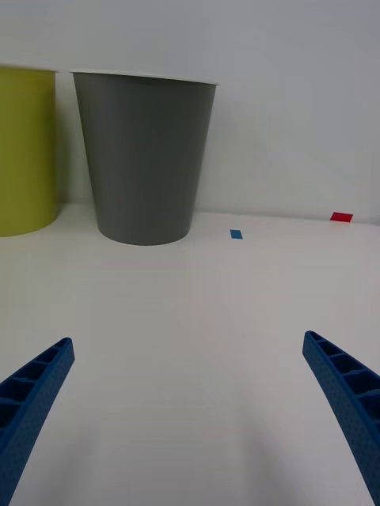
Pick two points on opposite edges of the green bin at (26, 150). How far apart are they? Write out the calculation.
Actual size: about 22.7 cm
Edges: (29, 68), (29, 232)
Size in the image = 232 - 68 = 164 px
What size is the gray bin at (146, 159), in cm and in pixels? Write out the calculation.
Actual size: about 22.6 cm
Edges: (126, 242), (144, 76)
Size in the image = sqrt((144 - 126)^2 + (242 - 76)^2) = 167 px
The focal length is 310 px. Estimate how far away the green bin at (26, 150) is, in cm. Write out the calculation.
Depth = focal length * actual size / size in the image = 310 * 22.7 / 164 = 42.9 cm
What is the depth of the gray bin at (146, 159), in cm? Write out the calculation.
Depth = focal length * actual size / size in the image = 310 * 22.6 / 167 = 42.0 cm
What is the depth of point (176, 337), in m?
0.304
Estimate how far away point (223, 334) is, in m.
0.313
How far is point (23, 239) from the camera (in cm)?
46.0
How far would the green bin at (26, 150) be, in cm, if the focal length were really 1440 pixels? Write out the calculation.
Depth = focal length * actual size / size in the image = 1440 * 22.7 / 164 = 199.3 cm
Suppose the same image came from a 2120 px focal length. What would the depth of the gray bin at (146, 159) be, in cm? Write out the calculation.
Depth = focal length * actual size / size in the image = 2120 * 22.6 / 167 = 286.9 cm
